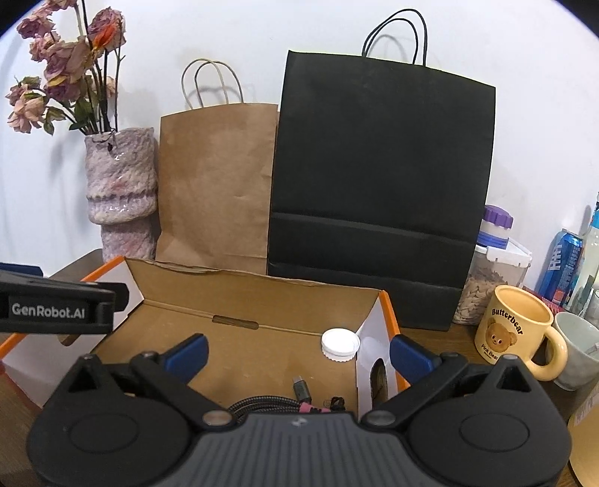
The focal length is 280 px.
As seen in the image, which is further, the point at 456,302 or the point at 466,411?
the point at 456,302

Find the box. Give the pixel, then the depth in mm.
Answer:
[243, 278], 304 mm

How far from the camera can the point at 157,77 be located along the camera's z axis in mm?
364

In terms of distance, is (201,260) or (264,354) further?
(201,260)

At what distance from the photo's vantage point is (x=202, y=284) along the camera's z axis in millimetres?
317

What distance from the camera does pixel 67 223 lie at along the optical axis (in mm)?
534

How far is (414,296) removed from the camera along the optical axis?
334 mm

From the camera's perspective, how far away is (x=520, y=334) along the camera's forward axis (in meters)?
0.24

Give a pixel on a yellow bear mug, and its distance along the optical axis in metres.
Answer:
(513, 329), 0.249 metres

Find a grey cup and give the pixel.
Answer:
(576, 345)

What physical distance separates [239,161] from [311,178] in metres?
0.12

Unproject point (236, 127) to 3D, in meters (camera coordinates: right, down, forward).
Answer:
(-0.088, -0.196, 0.338)

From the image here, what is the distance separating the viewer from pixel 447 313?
13.11 inches

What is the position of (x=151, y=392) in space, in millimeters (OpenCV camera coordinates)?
(-45, 36, 69)

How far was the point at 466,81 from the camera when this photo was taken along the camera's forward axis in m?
0.22

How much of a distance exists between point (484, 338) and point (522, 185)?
27.8 cm

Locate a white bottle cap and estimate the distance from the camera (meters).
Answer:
[340, 345], 0.288 meters

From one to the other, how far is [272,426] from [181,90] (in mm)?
511

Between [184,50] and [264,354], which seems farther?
[184,50]

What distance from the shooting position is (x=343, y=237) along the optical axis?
32.3 cm

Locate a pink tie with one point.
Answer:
(306, 408)

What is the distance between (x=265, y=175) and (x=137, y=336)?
0.26 meters
